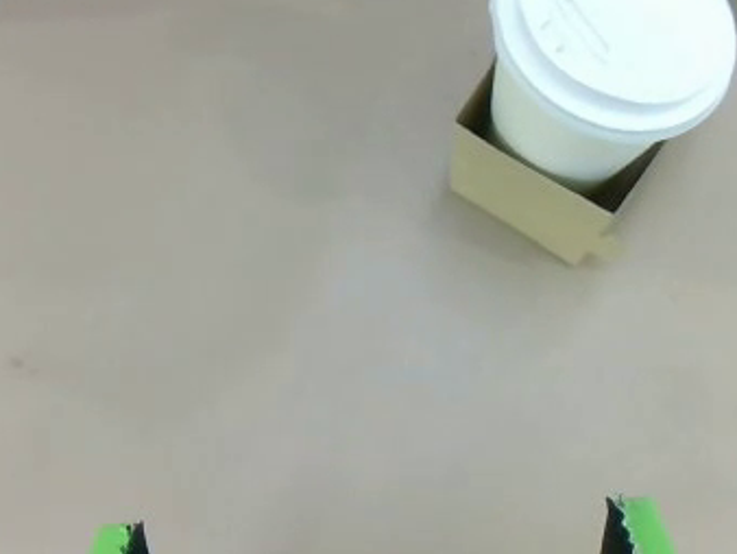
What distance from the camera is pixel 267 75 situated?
45.2cm

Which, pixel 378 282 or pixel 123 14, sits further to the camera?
pixel 123 14

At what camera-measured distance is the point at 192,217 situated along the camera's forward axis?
43.7 cm

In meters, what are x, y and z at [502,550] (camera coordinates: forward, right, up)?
(0.392, 0.071, -0.143)

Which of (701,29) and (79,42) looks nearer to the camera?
(701,29)

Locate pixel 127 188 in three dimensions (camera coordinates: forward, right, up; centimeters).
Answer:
(44.3, -14.0, 5.2)

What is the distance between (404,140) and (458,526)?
213mm

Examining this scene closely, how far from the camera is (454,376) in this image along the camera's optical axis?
412mm

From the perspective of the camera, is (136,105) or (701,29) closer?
(701,29)

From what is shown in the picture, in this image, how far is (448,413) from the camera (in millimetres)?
408

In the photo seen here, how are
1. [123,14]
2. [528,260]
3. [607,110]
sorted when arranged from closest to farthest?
[607,110], [528,260], [123,14]

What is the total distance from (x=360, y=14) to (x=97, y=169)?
0.596ft

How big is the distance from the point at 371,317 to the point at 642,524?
0.992 feet

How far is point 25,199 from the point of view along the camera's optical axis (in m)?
0.446

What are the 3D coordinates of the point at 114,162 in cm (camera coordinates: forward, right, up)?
(44.7, -14.9, 6.9)

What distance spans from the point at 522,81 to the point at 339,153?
0.612 feet

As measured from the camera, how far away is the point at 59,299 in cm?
43.2

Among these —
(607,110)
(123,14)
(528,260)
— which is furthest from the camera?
(123,14)

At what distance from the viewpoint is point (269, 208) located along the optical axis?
436mm

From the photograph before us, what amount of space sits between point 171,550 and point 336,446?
0.354 ft

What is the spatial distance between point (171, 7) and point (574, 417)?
0.342m

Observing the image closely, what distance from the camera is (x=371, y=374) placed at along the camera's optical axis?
414mm

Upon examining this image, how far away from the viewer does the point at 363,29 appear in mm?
455
